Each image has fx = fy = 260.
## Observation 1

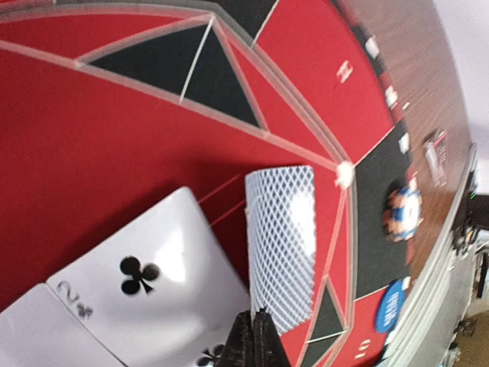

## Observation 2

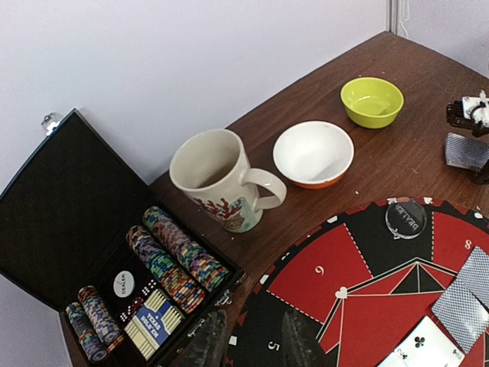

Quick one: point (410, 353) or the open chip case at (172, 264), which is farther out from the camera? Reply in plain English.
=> The open chip case at (172, 264) is farther.
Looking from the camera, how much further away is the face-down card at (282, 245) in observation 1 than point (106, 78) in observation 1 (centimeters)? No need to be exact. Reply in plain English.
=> 3 centimetres more distance.
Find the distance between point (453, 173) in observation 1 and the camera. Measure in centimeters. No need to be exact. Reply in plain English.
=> Close to 31 centimetres.
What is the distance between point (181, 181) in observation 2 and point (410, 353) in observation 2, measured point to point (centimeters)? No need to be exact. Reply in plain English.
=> approx 35 centimetres
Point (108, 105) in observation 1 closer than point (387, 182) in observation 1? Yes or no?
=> yes
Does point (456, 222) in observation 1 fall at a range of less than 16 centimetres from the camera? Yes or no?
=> no
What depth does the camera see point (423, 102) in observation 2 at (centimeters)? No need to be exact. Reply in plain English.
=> Maybe 42 centimetres.
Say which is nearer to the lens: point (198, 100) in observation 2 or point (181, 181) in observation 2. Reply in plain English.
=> point (181, 181) in observation 2
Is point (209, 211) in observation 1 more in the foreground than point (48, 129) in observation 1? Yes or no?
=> no
